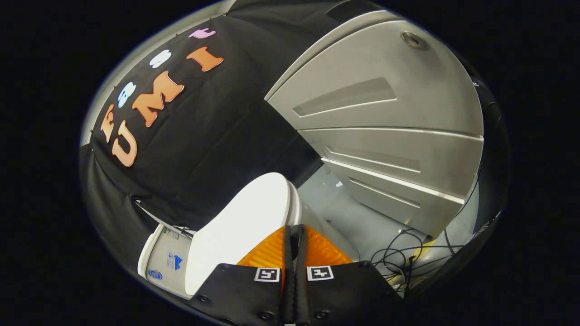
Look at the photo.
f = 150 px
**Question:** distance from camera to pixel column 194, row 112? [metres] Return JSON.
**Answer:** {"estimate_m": 0.608}

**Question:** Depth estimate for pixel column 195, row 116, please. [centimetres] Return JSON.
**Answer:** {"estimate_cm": 62.1}

